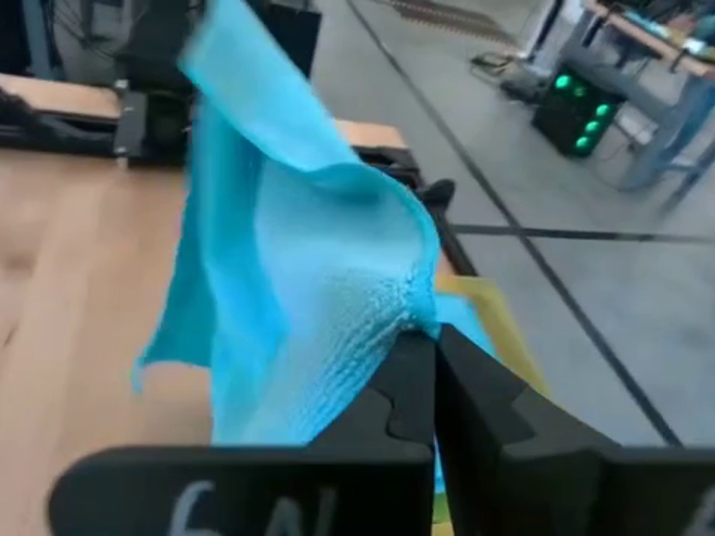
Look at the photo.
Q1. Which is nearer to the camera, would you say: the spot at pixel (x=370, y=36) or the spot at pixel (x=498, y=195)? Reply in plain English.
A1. Pretty sure it's the spot at pixel (x=498, y=195).

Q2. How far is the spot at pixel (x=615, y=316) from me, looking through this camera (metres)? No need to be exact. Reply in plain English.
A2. Roughly 2.1m.

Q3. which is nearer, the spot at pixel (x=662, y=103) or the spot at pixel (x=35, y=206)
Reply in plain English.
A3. The nearer one is the spot at pixel (x=35, y=206).

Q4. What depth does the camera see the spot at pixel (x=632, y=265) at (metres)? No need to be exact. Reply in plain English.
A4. About 2.5m from the camera.

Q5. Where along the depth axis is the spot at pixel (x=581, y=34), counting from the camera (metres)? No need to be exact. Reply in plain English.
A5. The camera is 3.4m from the spot at pixel (x=581, y=34).

